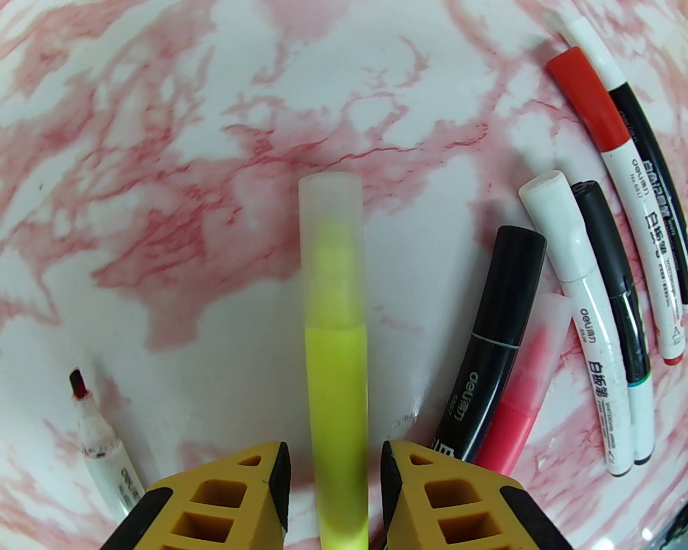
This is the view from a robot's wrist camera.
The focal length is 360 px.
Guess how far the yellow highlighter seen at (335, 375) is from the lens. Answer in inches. 3.3 in
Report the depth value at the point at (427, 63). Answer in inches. 3.6 in
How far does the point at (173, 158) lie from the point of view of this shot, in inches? 3.4 in
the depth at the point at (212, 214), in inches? 3.5 in
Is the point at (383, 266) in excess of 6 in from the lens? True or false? false
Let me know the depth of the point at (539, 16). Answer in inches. 3.7 in
